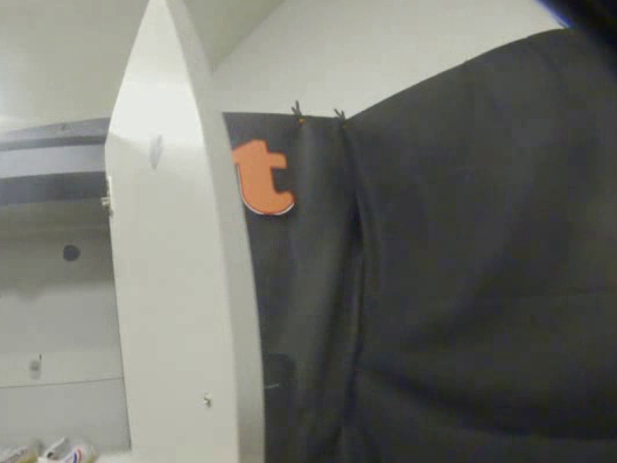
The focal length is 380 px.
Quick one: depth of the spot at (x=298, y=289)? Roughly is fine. Estimated at 1083 mm.
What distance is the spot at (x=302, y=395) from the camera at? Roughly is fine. 991 mm or so.
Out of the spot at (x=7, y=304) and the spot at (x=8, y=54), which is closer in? The spot at (x=7, y=304) is closer to the camera.
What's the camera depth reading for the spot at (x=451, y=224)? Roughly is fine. About 917 mm.
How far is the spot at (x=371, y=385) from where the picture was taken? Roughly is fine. I'd estimate 1026 mm.
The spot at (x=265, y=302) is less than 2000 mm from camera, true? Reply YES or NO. YES.
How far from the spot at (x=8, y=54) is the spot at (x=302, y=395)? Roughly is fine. Just about 2325 mm.
